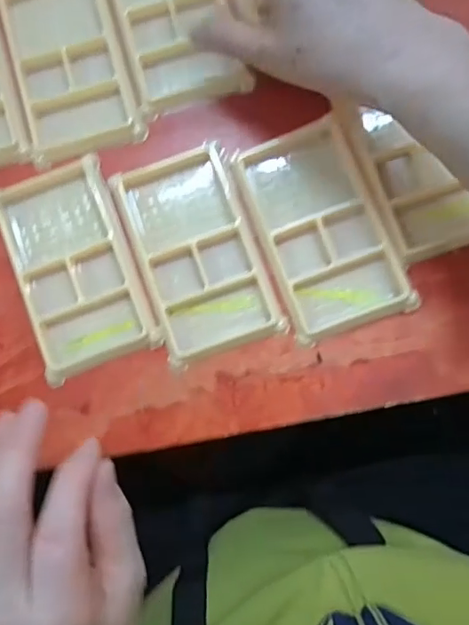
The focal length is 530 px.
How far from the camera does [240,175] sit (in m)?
0.351

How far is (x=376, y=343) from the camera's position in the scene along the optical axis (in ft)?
1.142

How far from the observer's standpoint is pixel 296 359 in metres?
0.347

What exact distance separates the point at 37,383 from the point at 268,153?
0.713ft

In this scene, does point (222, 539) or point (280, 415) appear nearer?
point (280, 415)

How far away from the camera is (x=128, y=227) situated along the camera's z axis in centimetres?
34.7

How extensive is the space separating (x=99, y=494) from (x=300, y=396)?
15.3 cm

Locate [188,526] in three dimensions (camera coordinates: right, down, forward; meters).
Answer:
(-0.038, 0.177, 0.437)

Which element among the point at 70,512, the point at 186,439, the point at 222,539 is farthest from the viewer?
the point at 222,539

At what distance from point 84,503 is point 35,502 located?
0.83 inches

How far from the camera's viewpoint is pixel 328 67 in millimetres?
283

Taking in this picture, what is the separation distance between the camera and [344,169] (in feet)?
1.176

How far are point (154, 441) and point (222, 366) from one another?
6.6 cm

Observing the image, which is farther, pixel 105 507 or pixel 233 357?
pixel 233 357

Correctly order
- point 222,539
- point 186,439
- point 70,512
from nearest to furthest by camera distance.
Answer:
1. point 70,512
2. point 186,439
3. point 222,539

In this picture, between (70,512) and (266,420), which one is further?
(266,420)

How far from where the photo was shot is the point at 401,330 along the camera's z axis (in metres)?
0.347

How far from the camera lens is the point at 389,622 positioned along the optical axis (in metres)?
0.263

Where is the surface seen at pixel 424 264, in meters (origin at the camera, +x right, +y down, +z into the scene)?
(0.128, -0.033, 0.364)

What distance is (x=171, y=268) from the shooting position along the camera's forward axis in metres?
0.347

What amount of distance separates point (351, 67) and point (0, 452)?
0.843ft

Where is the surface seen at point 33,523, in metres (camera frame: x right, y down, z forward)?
(-0.085, 0.089, 0.219)

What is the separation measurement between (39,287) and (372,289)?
0.725 ft
